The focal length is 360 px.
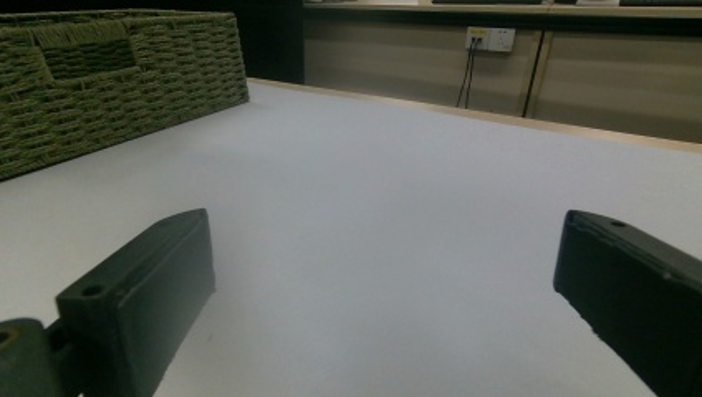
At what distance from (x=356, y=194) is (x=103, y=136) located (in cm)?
28.4

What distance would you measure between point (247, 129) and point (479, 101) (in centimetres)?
128.6

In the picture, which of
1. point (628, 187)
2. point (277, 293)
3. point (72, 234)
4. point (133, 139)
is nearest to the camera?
point (277, 293)

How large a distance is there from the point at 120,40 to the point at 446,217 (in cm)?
39.3

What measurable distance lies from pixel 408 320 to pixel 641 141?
0.433 metres

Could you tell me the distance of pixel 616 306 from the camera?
7.5cm

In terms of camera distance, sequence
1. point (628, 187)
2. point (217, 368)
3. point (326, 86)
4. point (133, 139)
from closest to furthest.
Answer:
point (217, 368) < point (628, 187) < point (133, 139) < point (326, 86)

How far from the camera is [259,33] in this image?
1239 millimetres

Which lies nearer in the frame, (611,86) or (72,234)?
(72,234)

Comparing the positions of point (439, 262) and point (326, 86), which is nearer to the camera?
point (439, 262)

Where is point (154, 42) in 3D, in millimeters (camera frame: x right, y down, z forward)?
(-219, -174, 400)

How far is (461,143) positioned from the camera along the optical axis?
384 mm

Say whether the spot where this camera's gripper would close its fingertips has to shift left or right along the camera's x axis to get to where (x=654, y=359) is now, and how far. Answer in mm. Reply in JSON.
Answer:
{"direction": "right", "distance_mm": 48}

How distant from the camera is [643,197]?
0.931 ft

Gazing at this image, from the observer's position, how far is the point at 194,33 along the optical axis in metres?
0.437

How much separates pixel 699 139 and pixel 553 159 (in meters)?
1.298

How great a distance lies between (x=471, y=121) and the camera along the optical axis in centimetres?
44.1

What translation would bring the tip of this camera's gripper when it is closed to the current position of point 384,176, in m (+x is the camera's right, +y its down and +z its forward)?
(0.022, -0.026, 0.210)

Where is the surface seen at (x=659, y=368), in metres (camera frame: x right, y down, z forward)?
(0.057, 0.032, 0.066)

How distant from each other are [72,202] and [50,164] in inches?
3.64

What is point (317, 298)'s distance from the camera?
0.649ft

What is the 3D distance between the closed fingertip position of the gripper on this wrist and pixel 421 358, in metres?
0.089

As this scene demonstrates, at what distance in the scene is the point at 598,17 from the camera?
1.170 meters

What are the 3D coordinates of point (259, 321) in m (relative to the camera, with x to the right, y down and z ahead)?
(-0.047, 0.064, 0.185)

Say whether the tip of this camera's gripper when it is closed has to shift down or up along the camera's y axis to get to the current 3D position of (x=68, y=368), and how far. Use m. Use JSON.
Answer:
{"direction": "down", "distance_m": 0.019}

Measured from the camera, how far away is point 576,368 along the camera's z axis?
0.527 feet

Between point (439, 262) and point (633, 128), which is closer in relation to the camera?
point (439, 262)
